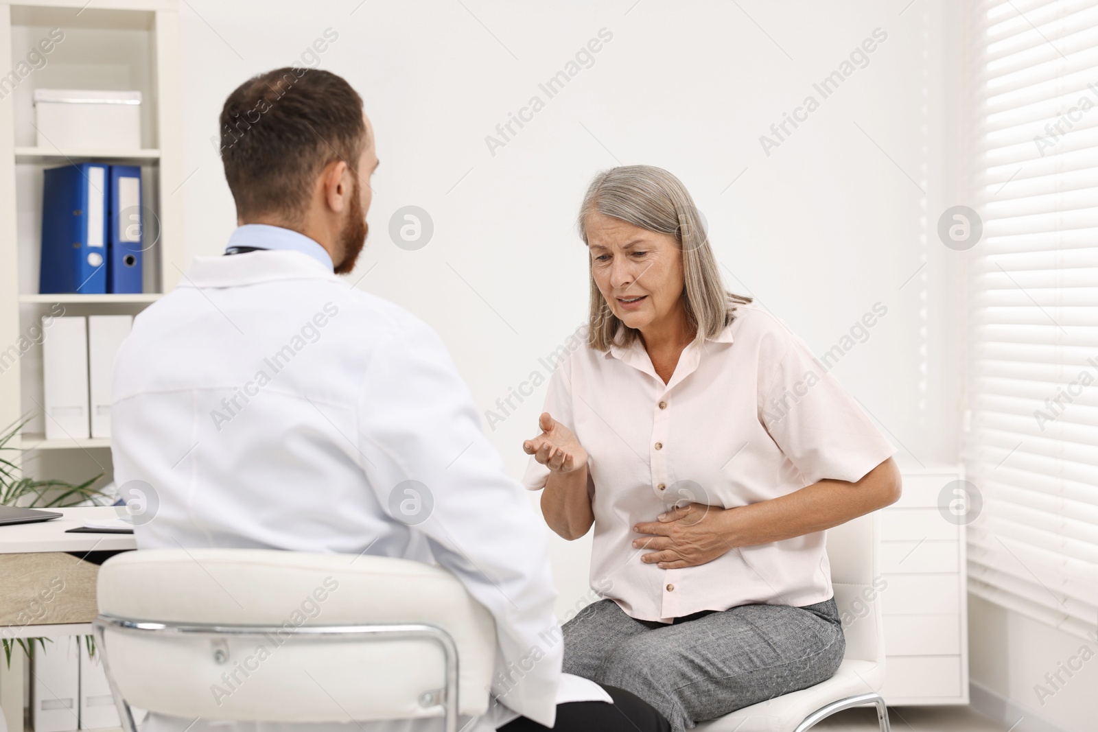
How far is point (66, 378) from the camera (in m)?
2.719
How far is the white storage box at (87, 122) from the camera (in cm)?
272.7
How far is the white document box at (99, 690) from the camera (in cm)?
283.8
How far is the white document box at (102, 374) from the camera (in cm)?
274.8
